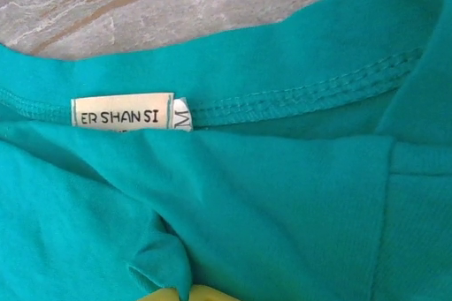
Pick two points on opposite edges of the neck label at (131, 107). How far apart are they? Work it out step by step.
Physical size: about 1.1 cm
Edge pixels: (131, 95), (131, 130)
Size in the image = 130 - 95 = 35 px
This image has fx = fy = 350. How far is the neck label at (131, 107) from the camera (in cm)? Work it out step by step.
Distance from the camera = focal length * physical size / size in the image = 350 * 1.1 / 35 = 11.0 cm
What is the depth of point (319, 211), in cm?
7.6
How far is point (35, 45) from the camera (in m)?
0.130
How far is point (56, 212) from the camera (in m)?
0.118
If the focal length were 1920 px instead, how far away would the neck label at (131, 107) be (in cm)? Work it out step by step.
Distance from the camera = focal length * physical size / size in the image = 1920 * 1.1 / 35 = 60.3 cm
